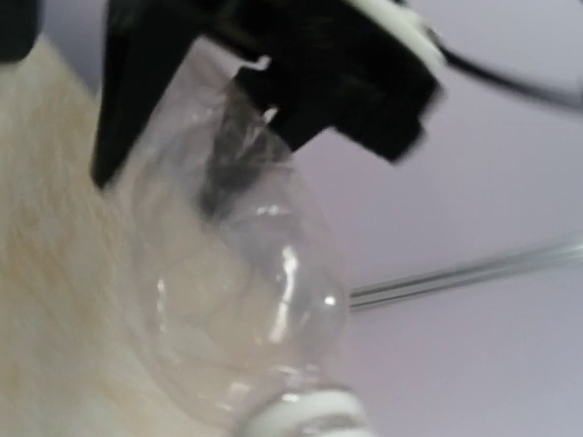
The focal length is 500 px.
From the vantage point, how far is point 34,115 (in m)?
0.46

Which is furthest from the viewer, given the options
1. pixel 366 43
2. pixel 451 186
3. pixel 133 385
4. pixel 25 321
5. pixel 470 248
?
pixel 470 248

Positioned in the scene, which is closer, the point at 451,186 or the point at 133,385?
the point at 133,385

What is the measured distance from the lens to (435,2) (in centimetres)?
49.2

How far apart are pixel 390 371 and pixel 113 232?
21.01 inches

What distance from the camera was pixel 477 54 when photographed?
53.5 cm

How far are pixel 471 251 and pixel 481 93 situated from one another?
1.064 feet

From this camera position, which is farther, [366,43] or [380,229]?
[380,229]

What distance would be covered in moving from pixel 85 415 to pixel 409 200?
0.52 meters

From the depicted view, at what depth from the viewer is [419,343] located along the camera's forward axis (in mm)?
835

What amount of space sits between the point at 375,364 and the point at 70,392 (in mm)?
567

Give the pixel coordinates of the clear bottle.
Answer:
(238, 308)

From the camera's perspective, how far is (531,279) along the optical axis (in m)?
0.81

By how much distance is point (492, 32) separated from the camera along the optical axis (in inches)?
20.16

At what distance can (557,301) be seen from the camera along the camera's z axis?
0.76m

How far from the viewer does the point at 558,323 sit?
739 millimetres

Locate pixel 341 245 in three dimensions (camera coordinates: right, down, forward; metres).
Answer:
(0.081, 0.044, 0.812)

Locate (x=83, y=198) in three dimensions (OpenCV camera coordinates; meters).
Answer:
(-0.213, -0.021, 0.492)
